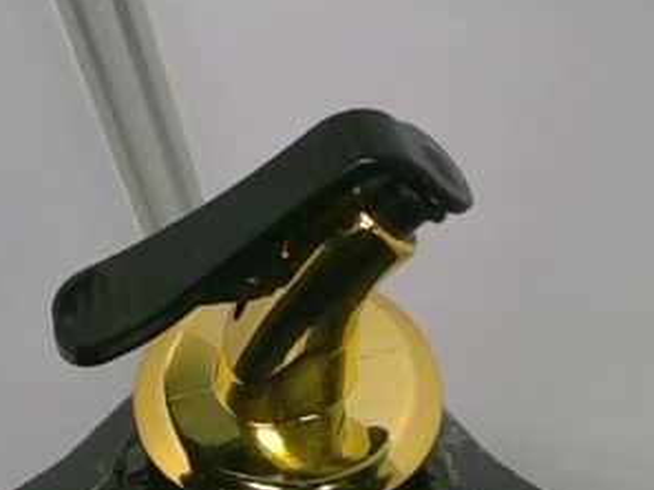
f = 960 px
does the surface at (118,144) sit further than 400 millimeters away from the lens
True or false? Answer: true
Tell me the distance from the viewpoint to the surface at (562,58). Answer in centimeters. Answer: 38.6 centimeters
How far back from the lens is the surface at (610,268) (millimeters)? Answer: 453 millimeters
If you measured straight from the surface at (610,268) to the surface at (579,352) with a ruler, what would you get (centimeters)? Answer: 7.0 centimeters
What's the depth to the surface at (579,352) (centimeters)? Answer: 50.6 centimeters
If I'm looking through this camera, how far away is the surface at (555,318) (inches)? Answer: 19.6 inches
